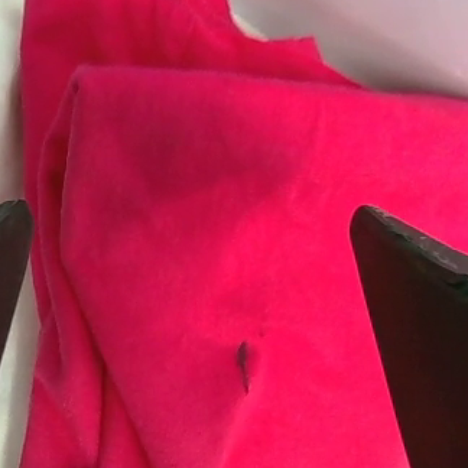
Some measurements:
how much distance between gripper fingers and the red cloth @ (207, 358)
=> I'd put it at 62 mm.
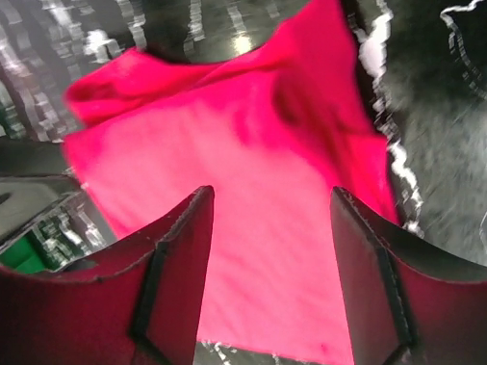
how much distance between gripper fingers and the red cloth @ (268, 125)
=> I'd put it at 32 mm.
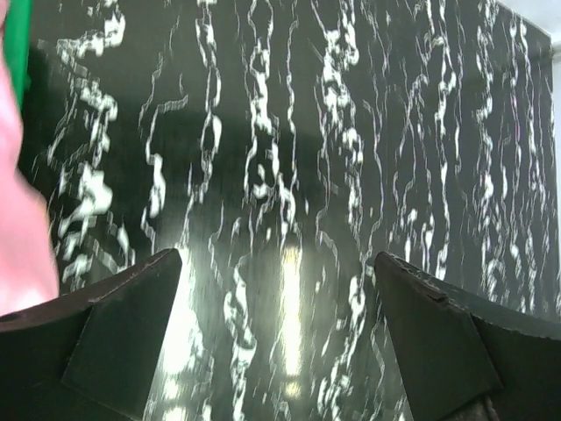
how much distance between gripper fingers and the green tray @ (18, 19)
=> I'd put it at 251 mm.
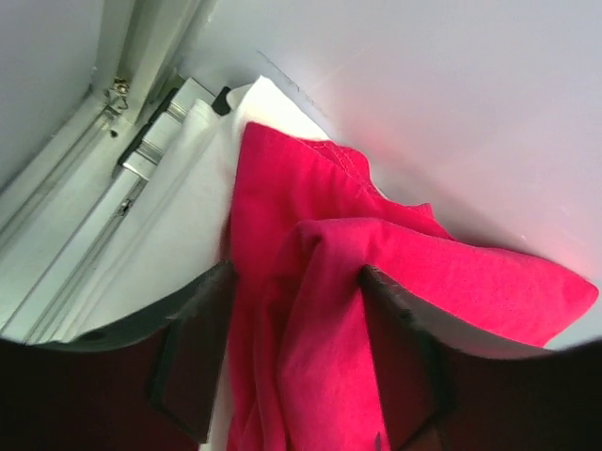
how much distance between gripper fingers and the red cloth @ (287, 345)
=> I'd put it at 33 mm.
